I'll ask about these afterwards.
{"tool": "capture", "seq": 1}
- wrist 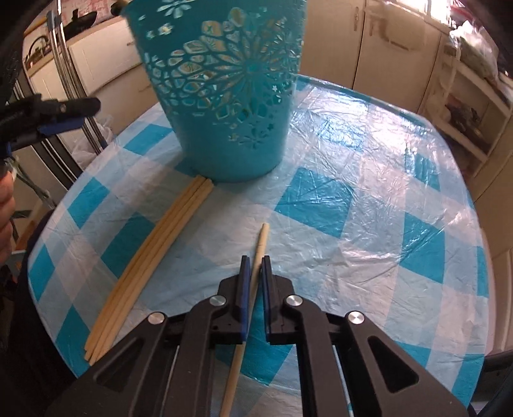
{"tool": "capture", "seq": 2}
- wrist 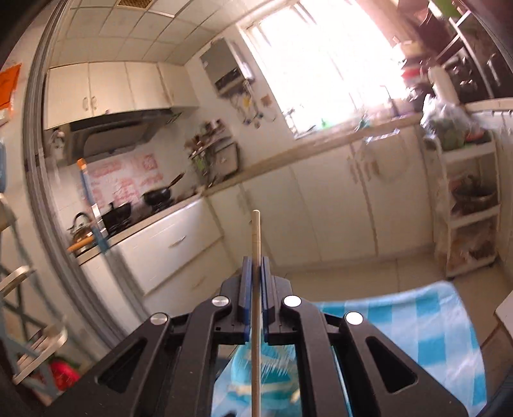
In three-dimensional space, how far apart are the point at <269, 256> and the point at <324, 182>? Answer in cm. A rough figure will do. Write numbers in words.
Sixty-seven centimetres
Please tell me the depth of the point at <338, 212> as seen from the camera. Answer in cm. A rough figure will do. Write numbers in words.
One hundred three centimetres
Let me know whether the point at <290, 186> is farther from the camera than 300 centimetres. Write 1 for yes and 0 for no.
0
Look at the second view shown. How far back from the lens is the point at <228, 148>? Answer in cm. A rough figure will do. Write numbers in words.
One hundred seventy-six centimetres
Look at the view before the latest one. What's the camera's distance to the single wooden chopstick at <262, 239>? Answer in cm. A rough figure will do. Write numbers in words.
Fourteen centimetres
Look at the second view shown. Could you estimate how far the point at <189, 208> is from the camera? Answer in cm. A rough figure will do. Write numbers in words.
One hundred thirty-one centimetres
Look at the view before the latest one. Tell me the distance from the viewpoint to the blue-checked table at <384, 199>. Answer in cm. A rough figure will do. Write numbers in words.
Fifteen centimetres
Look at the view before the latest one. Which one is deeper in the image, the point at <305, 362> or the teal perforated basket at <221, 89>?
The teal perforated basket at <221, 89>
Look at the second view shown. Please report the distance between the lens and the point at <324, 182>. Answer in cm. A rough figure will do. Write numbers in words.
One hundred one centimetres
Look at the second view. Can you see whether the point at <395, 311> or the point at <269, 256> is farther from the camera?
The point at <269, 256>
